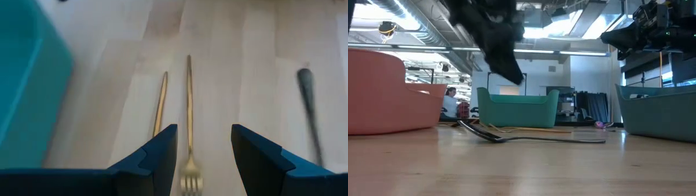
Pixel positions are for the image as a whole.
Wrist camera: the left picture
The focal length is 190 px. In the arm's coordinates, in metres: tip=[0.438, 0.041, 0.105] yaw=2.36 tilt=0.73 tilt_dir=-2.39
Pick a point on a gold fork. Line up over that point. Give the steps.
Gold fork: pixel (189, 108)
Spot straight below the gripper: (193, 151)
Error right in the image ≈ -0.004 m
Error up in the image ≈ 0.050 m
Image right, in the arm's axes = (cos(yaw), sin(yaw)) = (cos(2.36), sin(2.36)) = (-0.710, 0.704)
Image up, in the arm's axes = (-sin(yaw), cos(yaw)) = (-0.704, -0.710)
Move = error right · image right + error up · image up = -0.004 · (-0.710, 0.704) + 0.050 · (-0.704, -0.710) = (-0.032, -0.038) m
Target = tip + move = (0.438, 0.041) + (-0.032, -0.038) = (0.406, 0.003) m
Distance to move = √((-0.032)² + (-0.038)²) = 0.050 m
Already lined up (within 0.02 m)? 0.050 ≥ 0.02, so no
